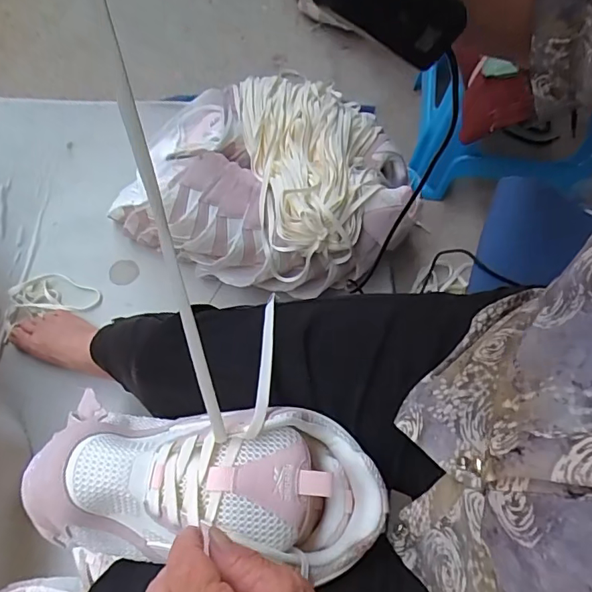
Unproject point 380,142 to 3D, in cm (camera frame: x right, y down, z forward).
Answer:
(13.1, -23.9, 76.0)

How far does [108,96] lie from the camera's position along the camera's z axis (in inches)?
39.01

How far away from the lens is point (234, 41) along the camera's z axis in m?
1.072

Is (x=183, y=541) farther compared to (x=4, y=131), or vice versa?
(x=4, y=131)

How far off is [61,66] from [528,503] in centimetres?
121.9

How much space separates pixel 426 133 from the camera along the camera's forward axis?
794 mm

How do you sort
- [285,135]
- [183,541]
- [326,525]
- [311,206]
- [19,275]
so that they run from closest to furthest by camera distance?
1. [183,541]
2. [326,525]
3. [311,206]
4. [285,135]
5. [19,275]

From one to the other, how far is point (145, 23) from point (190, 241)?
71.6 cm

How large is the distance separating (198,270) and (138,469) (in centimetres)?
48.9

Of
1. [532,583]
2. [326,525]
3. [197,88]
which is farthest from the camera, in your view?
[197,88]

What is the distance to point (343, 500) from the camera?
0.355 metres

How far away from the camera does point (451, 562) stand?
0.292 m

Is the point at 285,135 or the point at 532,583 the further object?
the point at 285,135

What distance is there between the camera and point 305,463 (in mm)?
333

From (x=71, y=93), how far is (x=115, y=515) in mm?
994

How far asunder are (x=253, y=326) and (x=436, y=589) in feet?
0.769

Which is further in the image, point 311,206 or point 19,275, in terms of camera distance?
point 19,275

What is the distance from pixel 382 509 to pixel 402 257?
1.949ft

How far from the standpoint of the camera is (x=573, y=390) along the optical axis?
0.211m

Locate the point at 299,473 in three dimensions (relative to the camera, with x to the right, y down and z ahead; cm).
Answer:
(0.2, 11.9, 32.7)

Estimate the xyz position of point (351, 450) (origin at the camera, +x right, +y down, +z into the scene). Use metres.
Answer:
(0.040, 0.113, 0.357)

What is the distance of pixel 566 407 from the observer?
20.8cm

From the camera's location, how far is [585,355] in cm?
21.4
